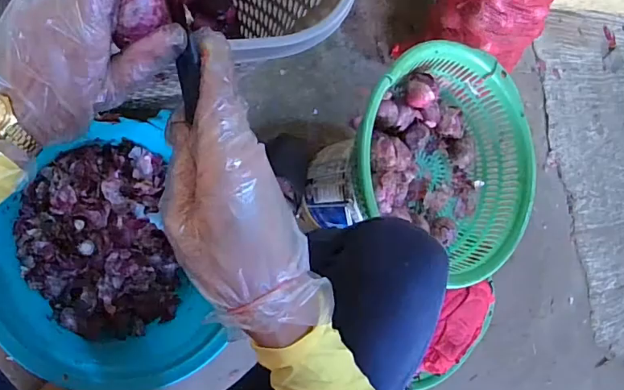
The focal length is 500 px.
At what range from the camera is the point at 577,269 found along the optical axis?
1.22 meters

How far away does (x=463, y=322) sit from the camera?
0.83 metres

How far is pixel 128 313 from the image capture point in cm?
71.5

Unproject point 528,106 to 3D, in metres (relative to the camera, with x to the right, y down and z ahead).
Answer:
(0.571, -0.190, 1.184)

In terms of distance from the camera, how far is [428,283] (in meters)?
0.42

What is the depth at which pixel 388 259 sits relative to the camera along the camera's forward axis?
0.44 meters

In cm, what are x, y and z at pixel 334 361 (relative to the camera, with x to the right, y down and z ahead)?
(2.0, 10.5, 30.9)

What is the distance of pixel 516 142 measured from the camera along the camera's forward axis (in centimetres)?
73.2

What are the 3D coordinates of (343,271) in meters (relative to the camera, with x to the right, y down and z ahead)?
(0.032, 0.071, 0.467)

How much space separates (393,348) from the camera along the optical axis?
418 millimetres

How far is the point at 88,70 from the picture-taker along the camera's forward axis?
0.850 feet

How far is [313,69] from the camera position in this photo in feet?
2.99
